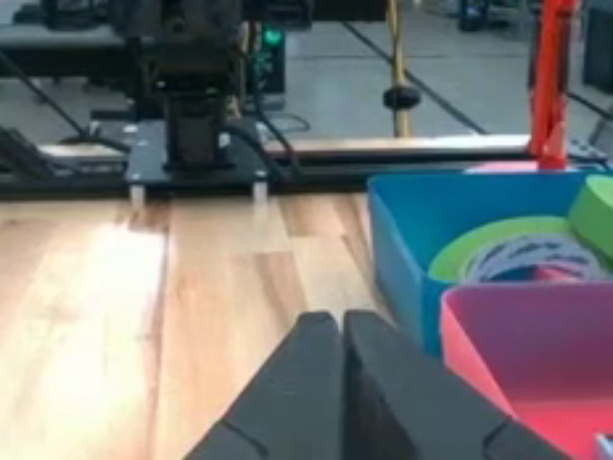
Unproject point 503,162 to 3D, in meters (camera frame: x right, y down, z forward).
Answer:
(0.190, -0.066, 0.845)

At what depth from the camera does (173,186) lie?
29.14 inches

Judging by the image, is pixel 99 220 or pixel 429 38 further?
pixel 429 38

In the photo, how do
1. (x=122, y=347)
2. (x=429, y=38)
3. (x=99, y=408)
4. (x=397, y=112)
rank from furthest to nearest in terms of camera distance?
(x=429, y=38)
(x=397, y=112)
(x=122, y=347)
(x=99, y=408)

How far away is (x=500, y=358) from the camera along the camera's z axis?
0.443 m

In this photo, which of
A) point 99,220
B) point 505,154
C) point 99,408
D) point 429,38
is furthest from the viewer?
point 429,38

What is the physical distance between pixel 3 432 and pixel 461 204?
33.7 cm

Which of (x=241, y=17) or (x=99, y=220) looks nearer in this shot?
(x=241, y=17)

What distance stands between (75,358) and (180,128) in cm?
31.1

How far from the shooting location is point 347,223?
0.706 metres

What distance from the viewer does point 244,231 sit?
2.238ft

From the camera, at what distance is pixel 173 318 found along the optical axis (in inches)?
21.30

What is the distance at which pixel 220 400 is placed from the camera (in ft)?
1.489

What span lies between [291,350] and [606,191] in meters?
0.473

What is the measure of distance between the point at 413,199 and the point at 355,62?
4308 mm

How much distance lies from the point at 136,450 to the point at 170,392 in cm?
5.3

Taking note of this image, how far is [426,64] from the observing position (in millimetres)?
5577

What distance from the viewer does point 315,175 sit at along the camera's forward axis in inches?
30.53

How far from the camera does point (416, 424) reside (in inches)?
2.99

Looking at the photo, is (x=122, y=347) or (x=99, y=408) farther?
(x=122, y=347)

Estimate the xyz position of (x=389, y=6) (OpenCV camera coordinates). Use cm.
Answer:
(12.3, -33.6, 128.4)

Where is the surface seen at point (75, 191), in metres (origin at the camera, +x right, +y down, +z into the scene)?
(-0.204, -0.034, 0.744)

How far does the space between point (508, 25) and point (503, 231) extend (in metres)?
5.950
